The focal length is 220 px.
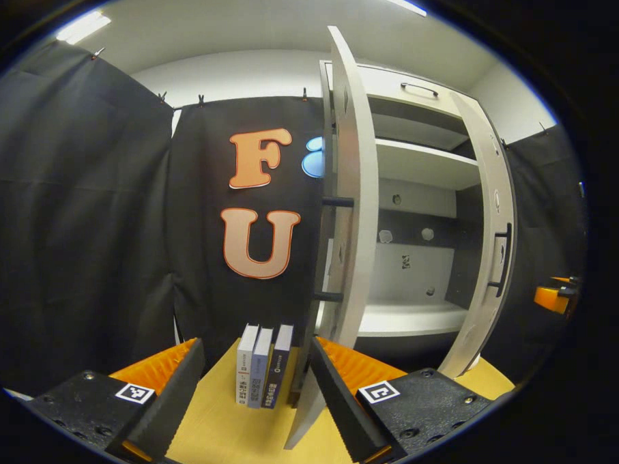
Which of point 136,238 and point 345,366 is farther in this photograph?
point 136,238

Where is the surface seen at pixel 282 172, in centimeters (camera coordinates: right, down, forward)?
(-10.0, -27.0, 84.7)

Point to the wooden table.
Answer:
(233, 438)

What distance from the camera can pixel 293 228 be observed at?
0.85 m

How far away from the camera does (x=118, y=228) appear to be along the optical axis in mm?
518

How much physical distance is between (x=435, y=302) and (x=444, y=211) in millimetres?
362

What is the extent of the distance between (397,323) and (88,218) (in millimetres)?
911

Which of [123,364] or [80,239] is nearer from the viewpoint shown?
[80,239]

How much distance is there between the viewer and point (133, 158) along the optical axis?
0.57 meters

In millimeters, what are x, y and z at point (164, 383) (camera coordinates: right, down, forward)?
(-65, 86, 64)

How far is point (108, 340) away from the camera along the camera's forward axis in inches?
15.93

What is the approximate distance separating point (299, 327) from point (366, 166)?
2.864 ft

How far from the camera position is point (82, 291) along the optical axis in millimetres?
345

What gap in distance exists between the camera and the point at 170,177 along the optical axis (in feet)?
2.62

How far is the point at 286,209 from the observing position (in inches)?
33.20

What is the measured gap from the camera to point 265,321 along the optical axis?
2.812ft

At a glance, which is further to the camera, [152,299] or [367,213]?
[152,299]

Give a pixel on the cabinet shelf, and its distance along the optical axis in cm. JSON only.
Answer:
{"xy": [410, 319], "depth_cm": 48.8}

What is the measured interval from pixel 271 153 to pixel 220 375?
964 mm
